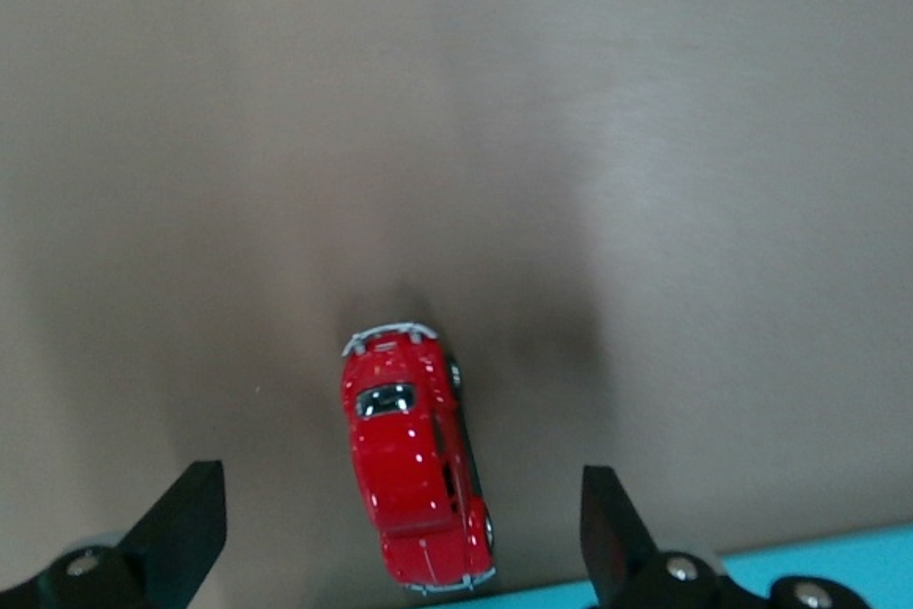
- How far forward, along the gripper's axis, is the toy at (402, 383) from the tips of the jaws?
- 0.067 m
